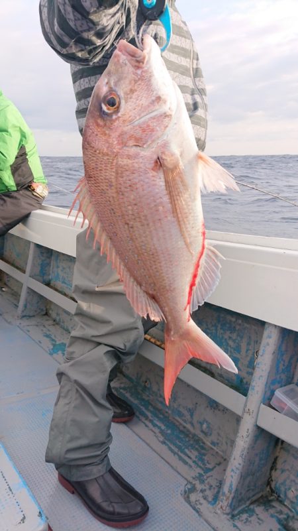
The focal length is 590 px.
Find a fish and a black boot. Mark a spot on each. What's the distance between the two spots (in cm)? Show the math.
Fish: pixel (151, 199), depth ≈ 125.3 cm
Black boot: pixel (110, 499), depth ≈ 160.2 cm
Offset across the image ≈ 77.9 cm
Depth offset = 160.2 - 125.3 = 34.9 cm
Total distance = √(offset across the image² + depth offset²) = √(77.9² + 34.9²) = 85.4 cm
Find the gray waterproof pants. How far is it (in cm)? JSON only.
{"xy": [91, 367], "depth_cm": 162.3}
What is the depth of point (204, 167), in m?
1.250
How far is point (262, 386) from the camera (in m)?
1.633
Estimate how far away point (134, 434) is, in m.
2.012
